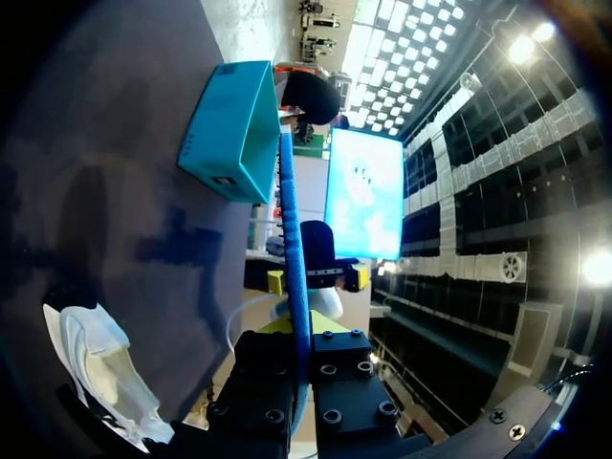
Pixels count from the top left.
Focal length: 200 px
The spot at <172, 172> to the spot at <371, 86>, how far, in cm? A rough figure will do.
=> 692 cm
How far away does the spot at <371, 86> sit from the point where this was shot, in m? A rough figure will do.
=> 4.93 m
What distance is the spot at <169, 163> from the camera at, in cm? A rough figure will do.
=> 30 cm
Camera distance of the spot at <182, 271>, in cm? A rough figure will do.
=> 40 cm
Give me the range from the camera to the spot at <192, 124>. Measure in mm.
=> 333 mm
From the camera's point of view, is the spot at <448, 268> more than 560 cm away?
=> No
